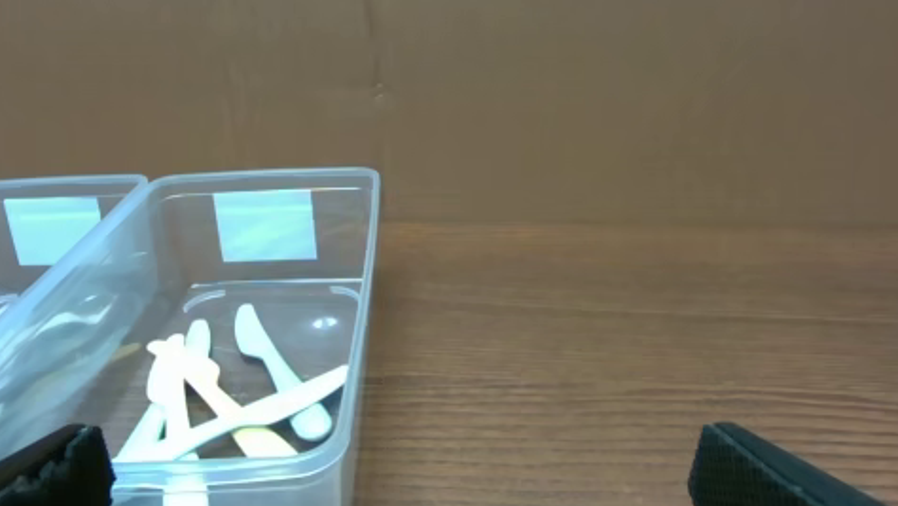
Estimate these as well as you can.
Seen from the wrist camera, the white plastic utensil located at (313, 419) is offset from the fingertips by 49 mm left.
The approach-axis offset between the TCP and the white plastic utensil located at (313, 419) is 211 mm.
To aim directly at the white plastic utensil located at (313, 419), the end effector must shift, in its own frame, down.
